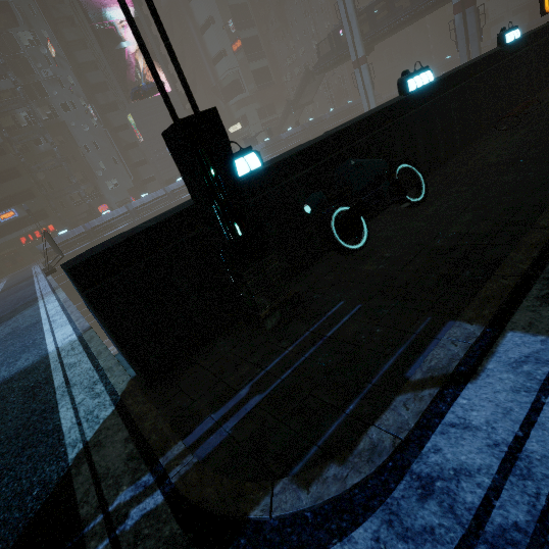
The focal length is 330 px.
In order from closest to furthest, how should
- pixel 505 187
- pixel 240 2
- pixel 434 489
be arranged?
pixel 434 489 < pixel 505 187 < pixel 240 2

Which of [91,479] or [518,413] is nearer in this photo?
[518,413]

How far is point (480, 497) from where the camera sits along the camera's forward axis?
6.79 feet

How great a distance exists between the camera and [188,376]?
14.8ft

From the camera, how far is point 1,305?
61.1ft

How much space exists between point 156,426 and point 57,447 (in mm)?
1610

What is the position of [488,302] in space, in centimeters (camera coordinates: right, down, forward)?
(229, 31, 363)

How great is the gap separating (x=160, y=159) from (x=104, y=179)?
9752mm

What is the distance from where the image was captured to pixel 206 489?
9.04 ft

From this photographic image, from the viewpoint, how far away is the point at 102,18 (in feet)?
211

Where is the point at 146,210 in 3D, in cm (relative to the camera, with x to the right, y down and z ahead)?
(-1782, -876, 4483)

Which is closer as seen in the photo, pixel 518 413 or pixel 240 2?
pixel 518 413

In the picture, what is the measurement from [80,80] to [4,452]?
217 ft

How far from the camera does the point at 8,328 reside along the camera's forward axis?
12123 mm

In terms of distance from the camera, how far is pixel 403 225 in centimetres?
650

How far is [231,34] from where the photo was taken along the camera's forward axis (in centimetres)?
7048

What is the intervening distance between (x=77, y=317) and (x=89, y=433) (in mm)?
6443

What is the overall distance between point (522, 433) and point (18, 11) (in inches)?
2633

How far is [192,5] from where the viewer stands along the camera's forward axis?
6995cm

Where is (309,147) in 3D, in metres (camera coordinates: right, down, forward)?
(0.65, -2.38, 6.32)

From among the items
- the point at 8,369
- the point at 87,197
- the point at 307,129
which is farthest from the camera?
the point at 307,129

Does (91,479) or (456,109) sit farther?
(456,109)

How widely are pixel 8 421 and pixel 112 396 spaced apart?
2214mm
